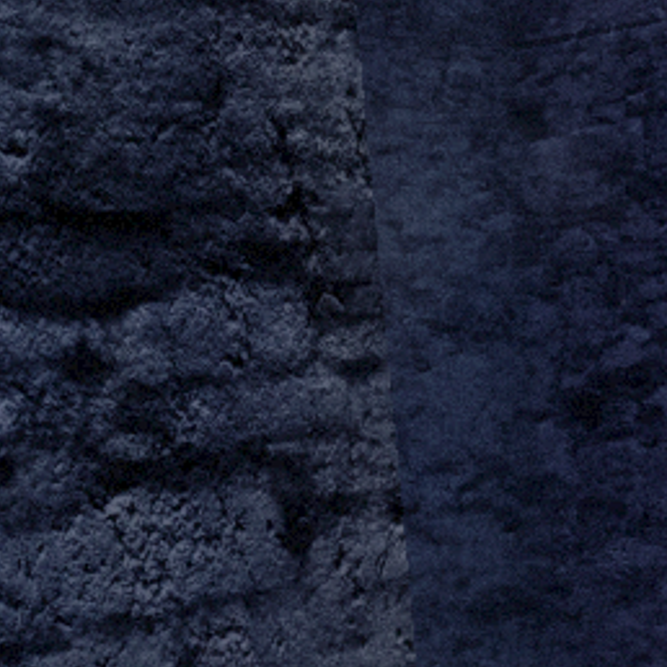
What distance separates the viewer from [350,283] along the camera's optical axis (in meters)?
1.51

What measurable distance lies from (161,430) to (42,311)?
0.26 metres

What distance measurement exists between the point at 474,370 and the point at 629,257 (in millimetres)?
978

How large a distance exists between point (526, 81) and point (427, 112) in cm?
60

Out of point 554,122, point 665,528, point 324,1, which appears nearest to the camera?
point 324,1

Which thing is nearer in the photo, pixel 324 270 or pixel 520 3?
pixel 324 270

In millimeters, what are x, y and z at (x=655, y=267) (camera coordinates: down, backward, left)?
(-304, -4303, -1645)

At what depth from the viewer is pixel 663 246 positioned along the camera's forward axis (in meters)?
4.30

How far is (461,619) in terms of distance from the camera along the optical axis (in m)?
4.11

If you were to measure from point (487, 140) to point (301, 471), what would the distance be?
3420 mm

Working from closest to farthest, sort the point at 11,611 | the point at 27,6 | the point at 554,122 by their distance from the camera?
the point at 11,611 → the point at 27,6 → the point at 554,122

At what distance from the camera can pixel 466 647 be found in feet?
13.4

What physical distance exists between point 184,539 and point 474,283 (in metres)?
3.25

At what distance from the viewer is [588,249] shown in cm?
441

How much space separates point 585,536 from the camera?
4.24 meters

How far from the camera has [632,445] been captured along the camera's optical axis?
13.9ft

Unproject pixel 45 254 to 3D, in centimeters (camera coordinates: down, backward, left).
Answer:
(-11, -134, 45)

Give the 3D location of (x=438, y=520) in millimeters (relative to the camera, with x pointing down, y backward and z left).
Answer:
(979, -4142, -542)

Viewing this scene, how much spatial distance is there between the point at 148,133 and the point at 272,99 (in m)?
0.22

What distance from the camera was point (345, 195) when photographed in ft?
5.00

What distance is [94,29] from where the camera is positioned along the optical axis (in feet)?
4.64

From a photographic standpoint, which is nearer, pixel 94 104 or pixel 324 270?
pixel 94 104

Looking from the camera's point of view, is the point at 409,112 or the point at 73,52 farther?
the point at 409,112
